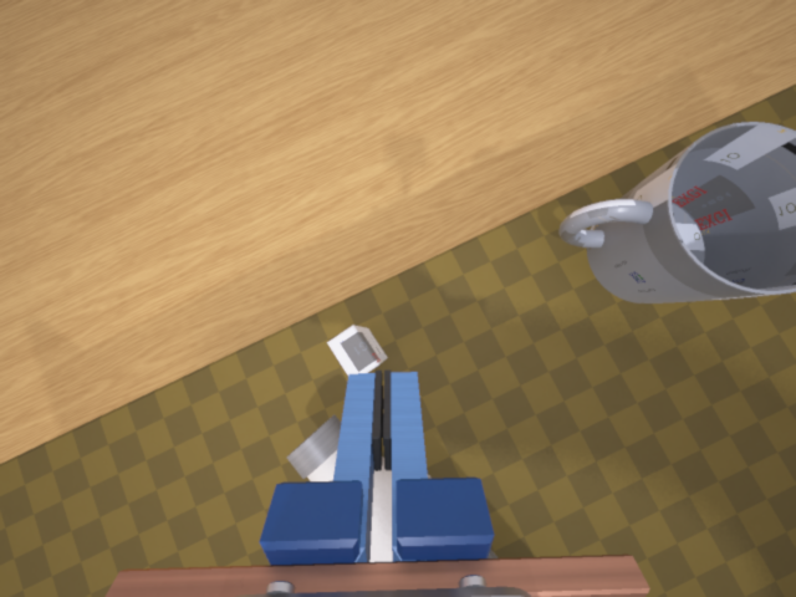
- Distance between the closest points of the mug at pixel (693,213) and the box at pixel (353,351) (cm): 12 cm
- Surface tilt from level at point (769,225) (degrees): 87°
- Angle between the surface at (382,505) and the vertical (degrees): 48°
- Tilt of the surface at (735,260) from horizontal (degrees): 87°
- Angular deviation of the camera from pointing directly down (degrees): 7°
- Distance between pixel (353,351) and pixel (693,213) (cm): 22 cm
